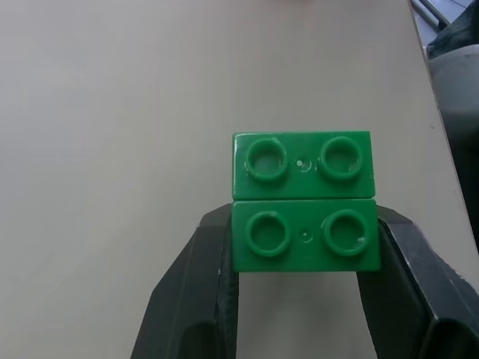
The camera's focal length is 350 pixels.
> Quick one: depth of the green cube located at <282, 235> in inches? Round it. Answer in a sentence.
The image puts the green cube located at <282, 235> at a depth of 3 inches.
